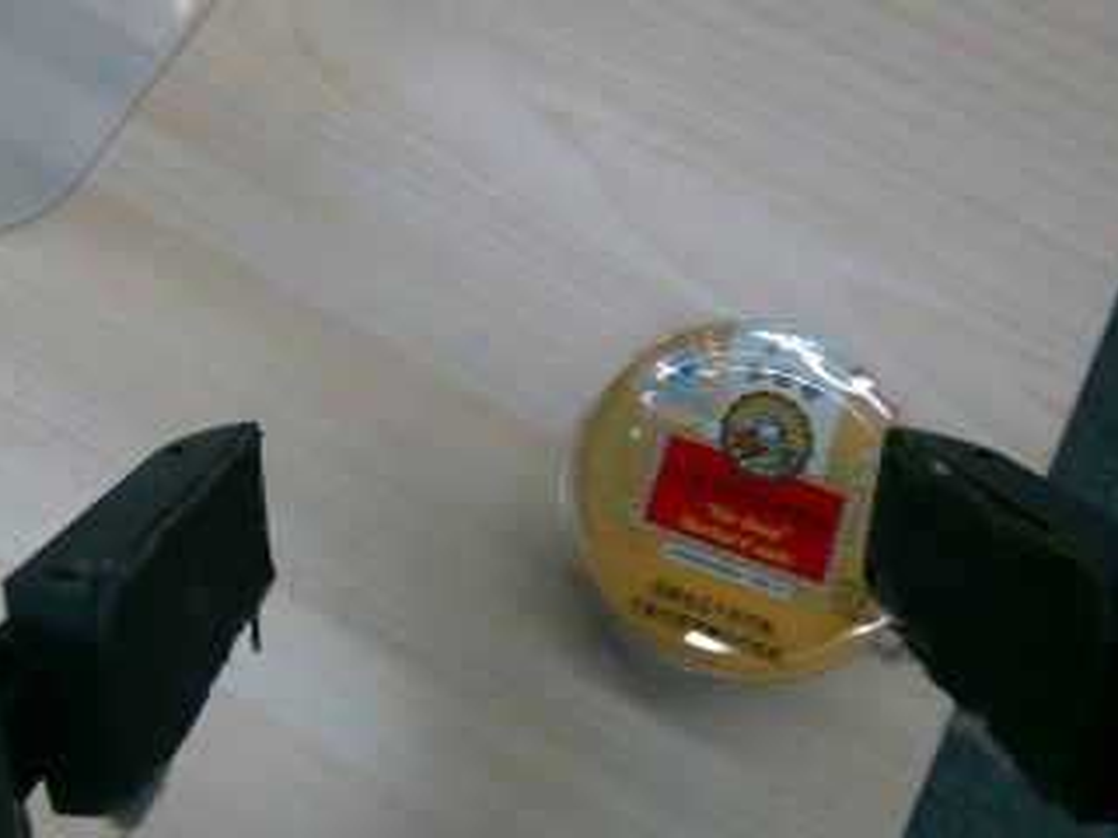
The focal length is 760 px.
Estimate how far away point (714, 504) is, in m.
0.144
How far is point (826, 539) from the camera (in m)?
0.144
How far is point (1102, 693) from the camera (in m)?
0.063
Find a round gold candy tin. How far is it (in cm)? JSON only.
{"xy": [721, 469], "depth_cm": 14.5}
